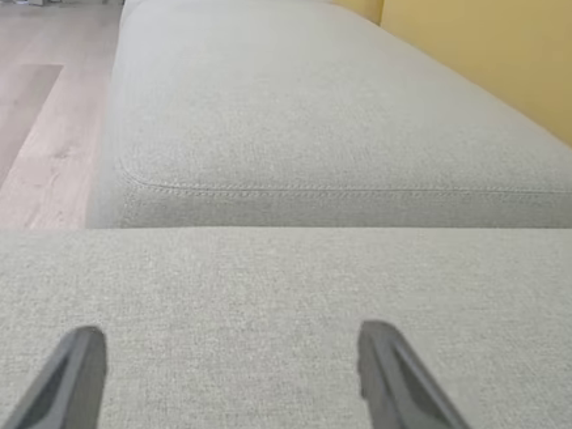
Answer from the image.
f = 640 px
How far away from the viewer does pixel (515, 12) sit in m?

1.034 meters

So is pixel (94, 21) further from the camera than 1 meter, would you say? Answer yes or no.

yes

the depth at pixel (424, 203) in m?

0.653 meters

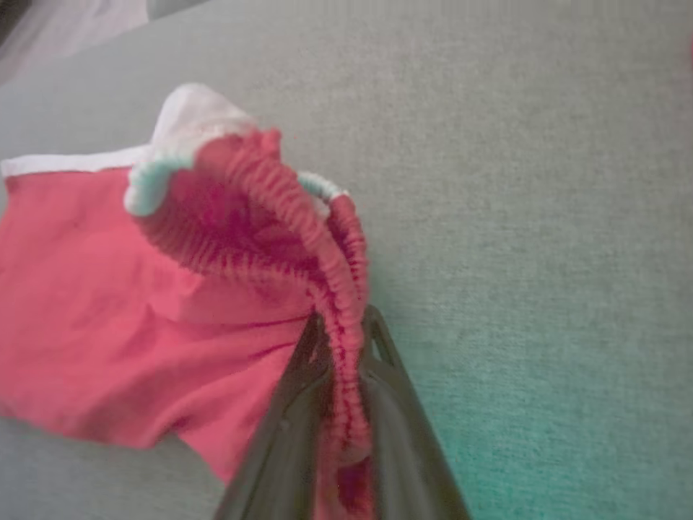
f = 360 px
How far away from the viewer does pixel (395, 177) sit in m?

0.163 meters

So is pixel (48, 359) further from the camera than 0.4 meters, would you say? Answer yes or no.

no

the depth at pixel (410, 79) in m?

0.186 meters

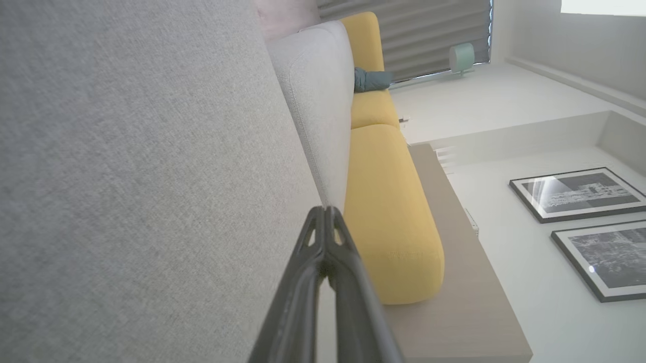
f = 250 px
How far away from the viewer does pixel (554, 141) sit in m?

1.832 meters

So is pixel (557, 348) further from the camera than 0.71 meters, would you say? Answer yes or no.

yes

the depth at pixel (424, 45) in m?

3.221 meters

